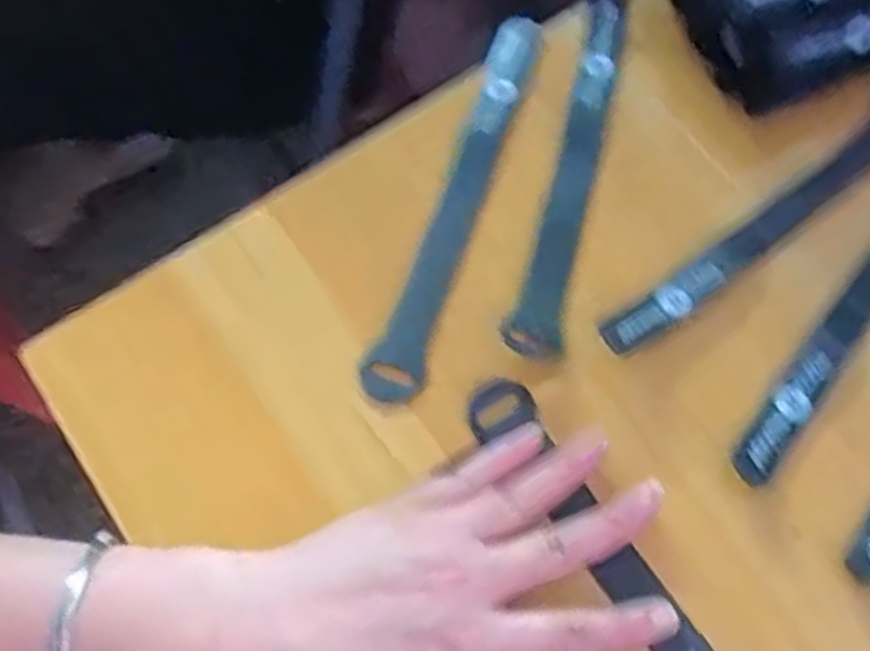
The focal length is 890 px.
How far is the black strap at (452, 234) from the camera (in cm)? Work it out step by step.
Opposite edges: (536, 23), (379, 404)
Actual span ≈ 18.0 cm
Span in the image = √((536 - 379)² + (404 - 23)²) = 412 px
Depth = focal length × actual span / span in the image = 890 × 18.0 / 412 = 38.9 cm
